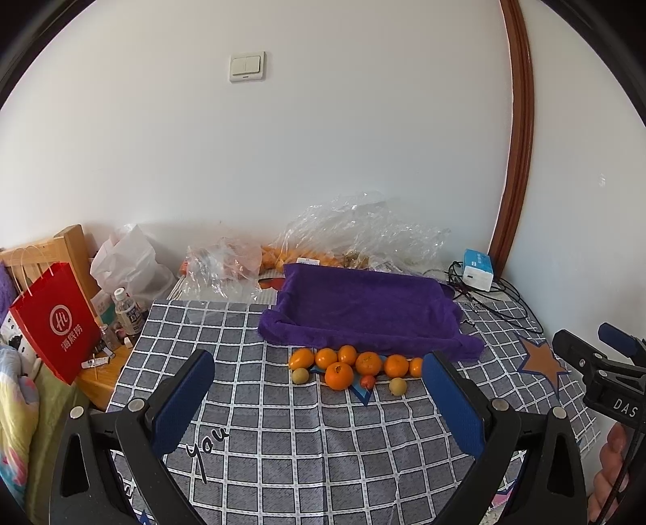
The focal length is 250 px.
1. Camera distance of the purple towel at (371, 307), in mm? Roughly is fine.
498
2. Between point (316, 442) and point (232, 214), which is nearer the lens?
point (316, 442)
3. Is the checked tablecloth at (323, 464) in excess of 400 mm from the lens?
No
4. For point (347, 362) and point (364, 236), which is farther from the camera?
point (364, 236)
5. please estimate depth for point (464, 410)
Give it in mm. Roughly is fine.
67
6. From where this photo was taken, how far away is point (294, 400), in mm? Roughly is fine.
319
